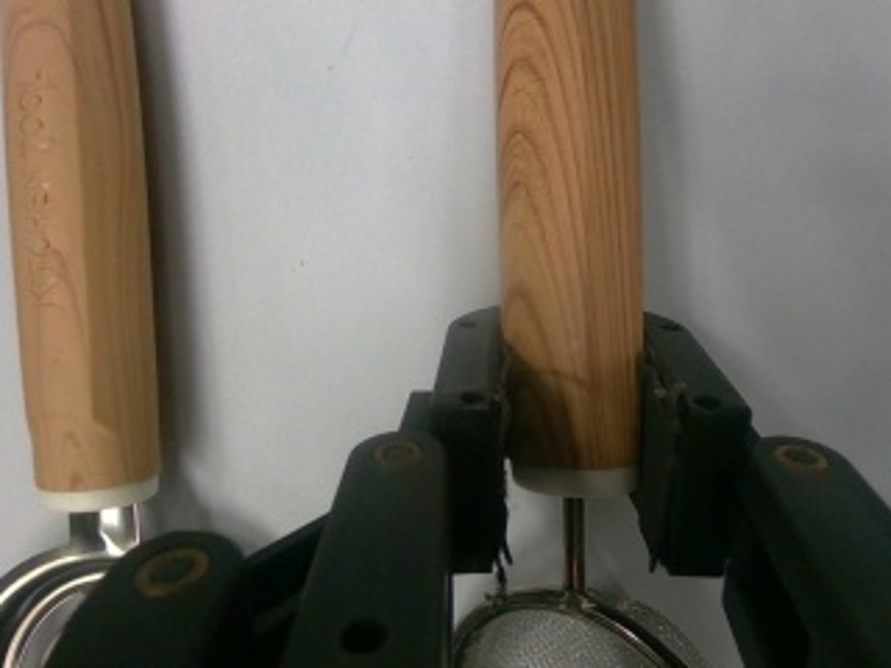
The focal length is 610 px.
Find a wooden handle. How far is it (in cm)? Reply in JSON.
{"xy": [566, 121], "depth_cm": 7.8}
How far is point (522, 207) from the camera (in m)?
0.082
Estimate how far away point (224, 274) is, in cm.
11.9
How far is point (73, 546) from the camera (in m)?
0.117
